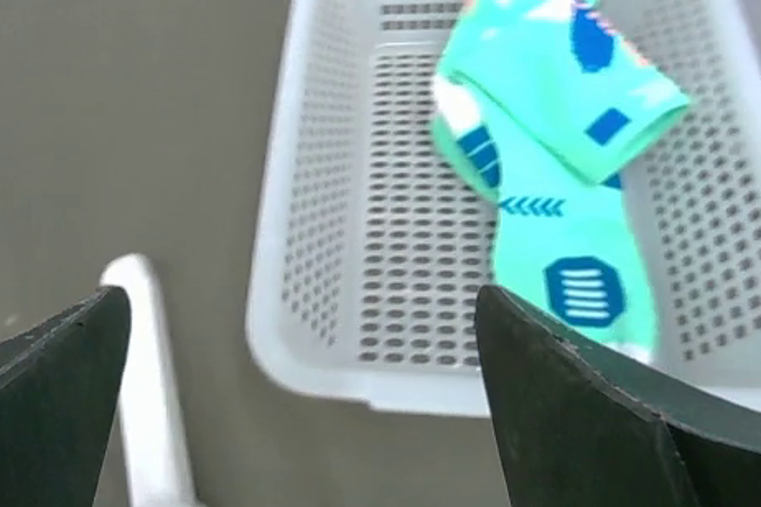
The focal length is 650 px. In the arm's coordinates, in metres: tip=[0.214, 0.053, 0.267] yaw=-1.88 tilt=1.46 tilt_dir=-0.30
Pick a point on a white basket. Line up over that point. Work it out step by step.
White basket: pixel (371, 264)
Spot straight below the gripper: (366, 497)
Gap right in the picture ≈ 0.010 m
Gap up in the picture ≈ 0.142 m
Picture right, in the arm's axes = (cos(yaw), sin(yaw)) = (cos(-1.88), sin(-1.88)) = (-0.304, -0.953)
Picture up, in the arm's axes = (-sin(yaw), cos(yaw)) = (0.953, -0.304)
Move = gap right × picture right + gap up × picture up = 0.010 × (-0.304, -0.953) + 0.142 × (0.953, -0.304) = (0.132, -0.053) m
Target = tip + move = (0.214, 0.053) + (0.132, -0.053) = (0.346, 0.000) m
Distance to move = √(0.132² + (-0.053)²) = 0.142 m
Lined up before moving (within 0.02 m)? 0.142 ≥ 0.02, so no
